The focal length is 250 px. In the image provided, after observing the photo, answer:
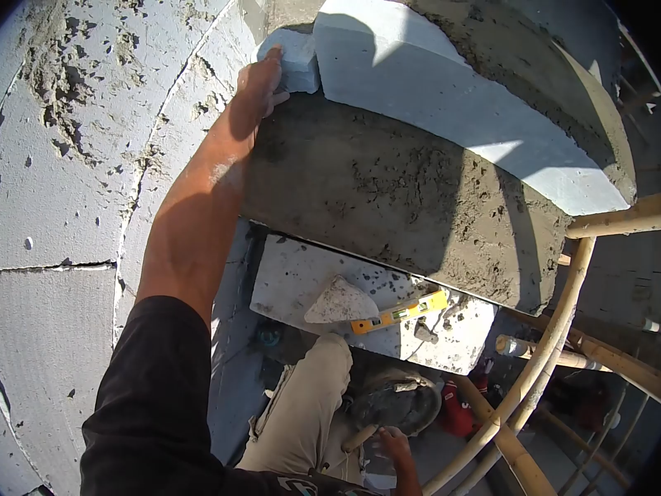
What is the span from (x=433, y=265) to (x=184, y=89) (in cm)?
46.5

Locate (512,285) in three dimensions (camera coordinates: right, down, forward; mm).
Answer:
(361, 68, 402)

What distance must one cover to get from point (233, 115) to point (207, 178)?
9.4 cm

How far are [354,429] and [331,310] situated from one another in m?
0.489

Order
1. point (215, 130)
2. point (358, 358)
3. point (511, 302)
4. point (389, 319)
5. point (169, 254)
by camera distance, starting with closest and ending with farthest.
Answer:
1. point (169, 254)
2. point (215, 130)
3. point (511, 302)
4. point (389, 319)
5. point (358, 358)

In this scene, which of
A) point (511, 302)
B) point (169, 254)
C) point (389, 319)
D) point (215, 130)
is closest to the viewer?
point (169, 254)

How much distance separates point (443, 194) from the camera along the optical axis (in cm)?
40.7

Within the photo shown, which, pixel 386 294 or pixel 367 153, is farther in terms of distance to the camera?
pixel 386 294

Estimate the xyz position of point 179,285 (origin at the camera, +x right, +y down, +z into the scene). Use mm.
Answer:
(-121, 29, 175)

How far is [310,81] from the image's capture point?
0.372 metres

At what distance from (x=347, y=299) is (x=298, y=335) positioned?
433 mm

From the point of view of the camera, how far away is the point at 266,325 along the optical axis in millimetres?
845

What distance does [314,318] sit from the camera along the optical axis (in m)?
0.483

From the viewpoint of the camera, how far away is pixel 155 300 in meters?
0.155

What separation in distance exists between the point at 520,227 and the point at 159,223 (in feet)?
1.858

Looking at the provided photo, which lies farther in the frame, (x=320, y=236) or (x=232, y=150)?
(x=320, y=236)

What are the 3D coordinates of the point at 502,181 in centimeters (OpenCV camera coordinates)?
(34.0, -13.4, 40.4)

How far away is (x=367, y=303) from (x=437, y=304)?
17.8 centimetres

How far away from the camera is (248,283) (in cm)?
66.0

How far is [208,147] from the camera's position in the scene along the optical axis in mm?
227

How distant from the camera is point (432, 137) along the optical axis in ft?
1.352

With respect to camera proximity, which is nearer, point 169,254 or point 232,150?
point 169,254

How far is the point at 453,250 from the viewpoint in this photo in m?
0.406
